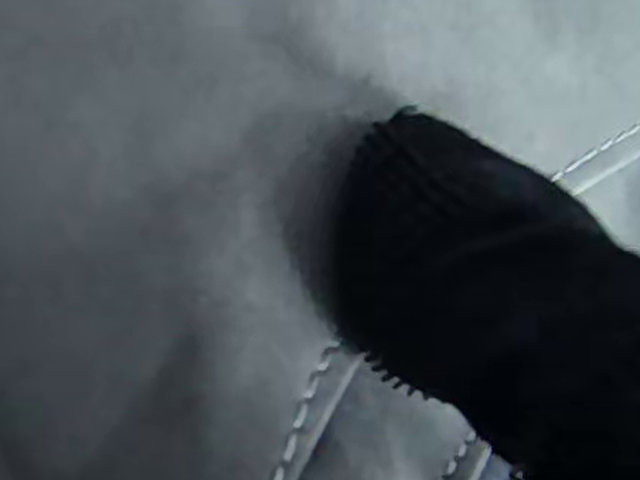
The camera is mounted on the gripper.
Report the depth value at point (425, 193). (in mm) Point (425, 193) sits about 93 millimetres away.
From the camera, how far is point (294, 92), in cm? About 10.5 centimetres.
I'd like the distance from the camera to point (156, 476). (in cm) Close to 8.4 centimetres.
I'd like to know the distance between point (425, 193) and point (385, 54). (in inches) They're about 1.2 inches apart.
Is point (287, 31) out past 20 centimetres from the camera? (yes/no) no
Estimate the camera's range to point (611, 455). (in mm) Approximately 66 millimetres.
